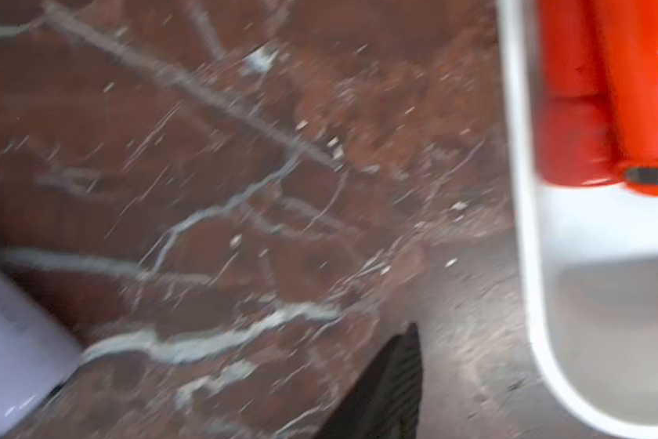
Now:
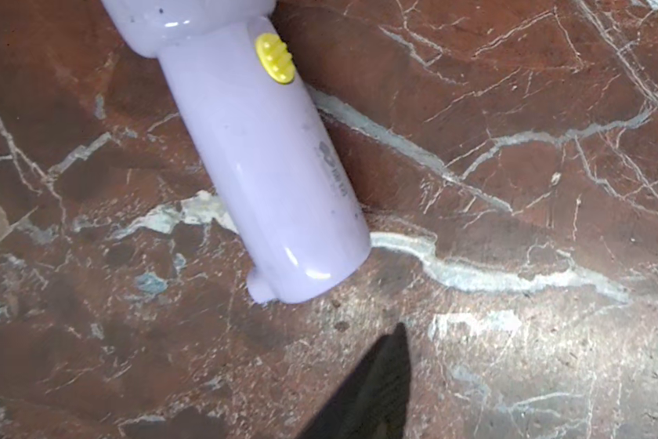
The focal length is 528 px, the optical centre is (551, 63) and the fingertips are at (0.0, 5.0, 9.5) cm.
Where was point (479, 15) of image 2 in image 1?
[116, 134]
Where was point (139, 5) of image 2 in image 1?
out of view
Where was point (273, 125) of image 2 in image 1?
out of view
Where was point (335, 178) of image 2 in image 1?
[10, 320]
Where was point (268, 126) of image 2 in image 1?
out of view
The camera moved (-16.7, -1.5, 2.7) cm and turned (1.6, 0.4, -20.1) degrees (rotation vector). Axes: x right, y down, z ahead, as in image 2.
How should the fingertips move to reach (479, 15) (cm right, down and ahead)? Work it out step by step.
In image 1: (116, 134)
Lens distortion: small
Without the rotation = (116, 134) rotated by (-1.6, -0.4, 20.1) degrees = (109, -6)
Disparity in x = 109 - 479 = -370 px
Pixels from centre = 109 - 551 = -442 px
Depth = (focal length × move right - pixels from centre × move ahead) / disparity = (528 × (-16.7) - (-442) × 2.7) / (-370) = (-8817.6 - (-1193.4)) / (-370) = -7624.2 / (-370) = 20.6 cm
Right of the camera = (x - centre x) × depth / focal length = (479 - 551) × 20.6 / 528 = -2.8 cm
Down from the camera = (y - centre y) × depth / focal length = (15 - 63) × 20.6 / 528 = -1.9 cm
Offset = (right, down, depth) - fingertips = (-2.8, -1.9, 20.6) - (0.0, 5.0, 9.5) = (-2.8, -6.9, 11.1) cm
Between the fingers? no
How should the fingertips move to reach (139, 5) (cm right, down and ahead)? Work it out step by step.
In image 1: out of view, so can't triangulate
Estimated depth ≈ 15.5 cm
Right of the camera = (x - centre x) × depth / focal length = (139 - 551) × 15.5 / 528 = -12.1 cm
Down from the camera = (y - centre y) × depth / focal length = (5 - 63) × 15.5 / 528 = -1.7 cm
Offset = (right, down, depth) - fingertips = (-12.1, -1.7, 15.5) - (0.0, 5.0, 9.5) = (-12.1, -6.7, 6.0) cm
Between the fingers? no
